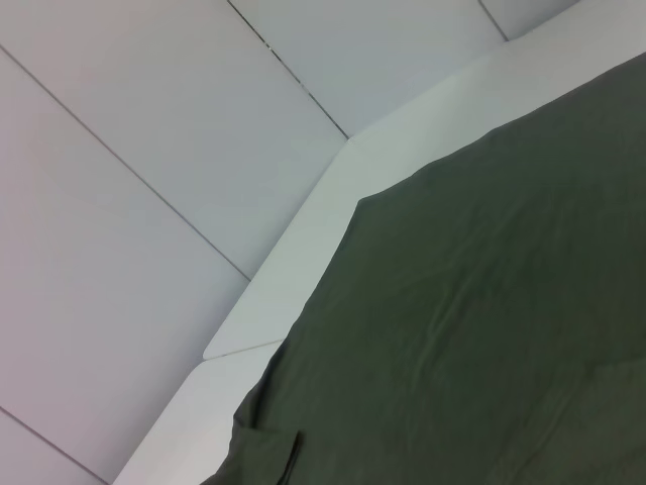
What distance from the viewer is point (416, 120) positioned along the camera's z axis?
105.5 centimetres

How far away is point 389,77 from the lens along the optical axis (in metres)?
1.151

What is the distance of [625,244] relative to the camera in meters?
0.450

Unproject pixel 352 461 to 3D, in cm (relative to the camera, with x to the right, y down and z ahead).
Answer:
(1.9, 17.2, 49.0)

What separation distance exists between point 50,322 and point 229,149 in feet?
1.417

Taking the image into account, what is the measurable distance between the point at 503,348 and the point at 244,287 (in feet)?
2.257

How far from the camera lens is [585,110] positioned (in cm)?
64.7

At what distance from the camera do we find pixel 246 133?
1.149 meters

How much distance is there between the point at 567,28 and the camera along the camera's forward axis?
86.3 centimetres

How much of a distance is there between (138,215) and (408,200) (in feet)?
1.478

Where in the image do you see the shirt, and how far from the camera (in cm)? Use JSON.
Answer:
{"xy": [485, 334], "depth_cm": 48.8}

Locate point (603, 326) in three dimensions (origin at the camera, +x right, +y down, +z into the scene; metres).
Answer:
(0.181, 0.054, 0.406)

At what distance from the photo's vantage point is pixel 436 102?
1.047m

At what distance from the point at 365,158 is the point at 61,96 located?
508mm

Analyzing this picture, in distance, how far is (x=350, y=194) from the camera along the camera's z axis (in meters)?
1.016

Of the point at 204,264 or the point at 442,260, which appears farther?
the point at 204,264

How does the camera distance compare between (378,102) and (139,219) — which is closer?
(139,219)

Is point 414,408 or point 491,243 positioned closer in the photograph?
point 414,408
